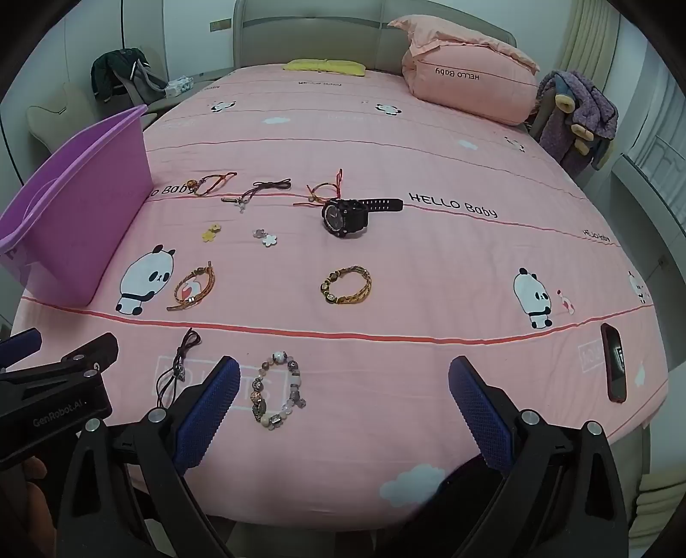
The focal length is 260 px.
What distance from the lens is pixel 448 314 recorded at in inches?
12.28

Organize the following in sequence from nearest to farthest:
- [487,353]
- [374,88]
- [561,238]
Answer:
1. [487,353]
2. [561,238]
3. [374,88]

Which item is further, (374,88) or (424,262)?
(374,88)

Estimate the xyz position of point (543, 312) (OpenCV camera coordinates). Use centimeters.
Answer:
(31.6, 3.1, 33.3)

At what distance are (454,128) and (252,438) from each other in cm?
102.1

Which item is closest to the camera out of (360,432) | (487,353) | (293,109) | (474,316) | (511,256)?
(360,432)

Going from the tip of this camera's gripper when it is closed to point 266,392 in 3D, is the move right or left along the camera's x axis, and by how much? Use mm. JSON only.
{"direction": "left", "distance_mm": 79}

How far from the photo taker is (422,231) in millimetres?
395

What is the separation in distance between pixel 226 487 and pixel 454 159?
30.49 inches

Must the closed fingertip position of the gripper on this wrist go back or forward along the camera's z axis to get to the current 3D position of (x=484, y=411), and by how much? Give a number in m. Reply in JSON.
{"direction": "back", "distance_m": 0.054}

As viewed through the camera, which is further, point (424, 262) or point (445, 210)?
point (445, 210)

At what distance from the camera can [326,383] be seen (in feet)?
0.834

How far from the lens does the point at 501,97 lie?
78.7 centimetres

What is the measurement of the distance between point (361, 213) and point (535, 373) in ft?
1.074

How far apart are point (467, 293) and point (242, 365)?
29.7 cm

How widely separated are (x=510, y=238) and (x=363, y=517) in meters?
0.498

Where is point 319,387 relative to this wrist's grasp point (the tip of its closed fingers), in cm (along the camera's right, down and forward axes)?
(-2.7, 5.8, 12.2)

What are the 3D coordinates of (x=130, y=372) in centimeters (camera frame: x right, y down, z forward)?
(-25.3, 9.4, 22.3)

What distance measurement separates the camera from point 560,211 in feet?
1.792

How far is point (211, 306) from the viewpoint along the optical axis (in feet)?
0.931

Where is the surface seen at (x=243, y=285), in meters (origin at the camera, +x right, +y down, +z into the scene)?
(-0.124, -0.009, 0.305)

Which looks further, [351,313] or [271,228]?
[271,228]

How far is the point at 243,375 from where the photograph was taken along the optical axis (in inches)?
9.74

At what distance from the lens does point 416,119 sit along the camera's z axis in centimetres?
73.1

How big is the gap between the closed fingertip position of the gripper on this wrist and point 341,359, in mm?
142

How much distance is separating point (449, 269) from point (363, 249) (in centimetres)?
12.7

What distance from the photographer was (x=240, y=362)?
0.254 m
